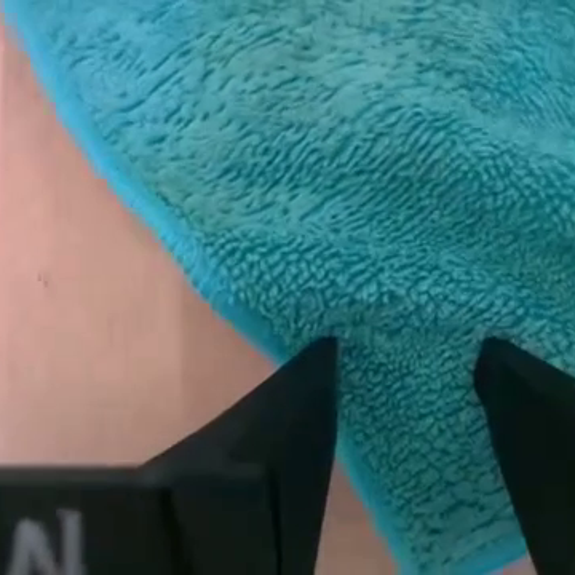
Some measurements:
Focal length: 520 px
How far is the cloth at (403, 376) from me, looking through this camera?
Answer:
Roughly 10.8 centimetres.
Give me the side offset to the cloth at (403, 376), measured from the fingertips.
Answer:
0.2 centimetres to the left.
